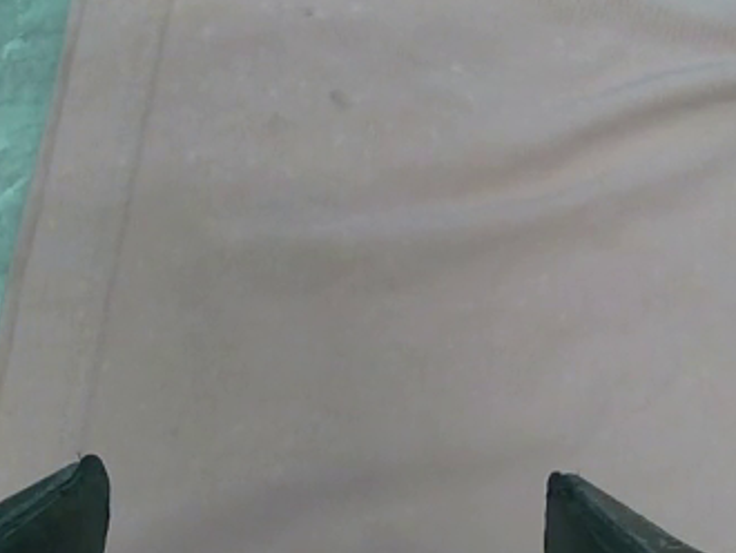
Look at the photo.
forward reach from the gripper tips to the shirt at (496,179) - 17.9 cm
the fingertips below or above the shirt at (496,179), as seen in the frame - Below
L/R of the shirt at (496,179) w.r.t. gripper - Right
